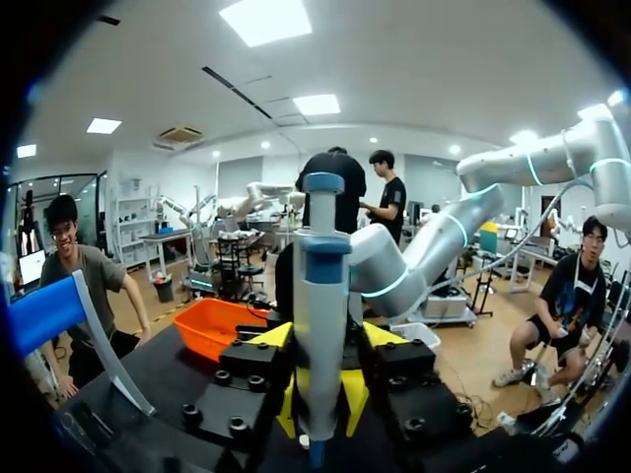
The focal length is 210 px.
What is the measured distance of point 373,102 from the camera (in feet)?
7.880

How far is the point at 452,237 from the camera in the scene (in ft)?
1.197

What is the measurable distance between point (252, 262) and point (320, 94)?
3.107 m

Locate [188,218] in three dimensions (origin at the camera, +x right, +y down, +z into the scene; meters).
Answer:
(-1.782, -0.366, 2.304)

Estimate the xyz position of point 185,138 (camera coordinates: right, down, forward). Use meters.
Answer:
(-2.748, -2.129, 3.044)

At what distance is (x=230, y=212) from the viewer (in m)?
1.662

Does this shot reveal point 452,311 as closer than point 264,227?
Yes

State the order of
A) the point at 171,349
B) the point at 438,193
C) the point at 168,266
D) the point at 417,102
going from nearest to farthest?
the point at 171,349
the point at 417,102
the point at 168,266
the point at 438,193

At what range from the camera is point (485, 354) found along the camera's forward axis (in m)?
1.208

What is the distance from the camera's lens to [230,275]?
254.4 centimetres

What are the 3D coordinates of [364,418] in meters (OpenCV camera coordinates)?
(0.068, 0.300, 0.269)

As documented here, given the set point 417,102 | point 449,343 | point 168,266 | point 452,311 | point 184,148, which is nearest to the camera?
point 449,343

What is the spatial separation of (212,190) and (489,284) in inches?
275.17

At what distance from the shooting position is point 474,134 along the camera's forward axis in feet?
8.784

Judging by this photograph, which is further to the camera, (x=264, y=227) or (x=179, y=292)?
(x=264, y=227)

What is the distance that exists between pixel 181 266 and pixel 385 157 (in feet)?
12.786

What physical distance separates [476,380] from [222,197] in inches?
268.15

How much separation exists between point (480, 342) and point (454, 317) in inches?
15.76

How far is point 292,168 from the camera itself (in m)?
5.160

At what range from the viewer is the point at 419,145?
3774mm

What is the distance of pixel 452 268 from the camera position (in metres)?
2.026

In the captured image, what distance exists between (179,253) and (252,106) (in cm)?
328.5

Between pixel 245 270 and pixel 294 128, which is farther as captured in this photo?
pixel 294 128
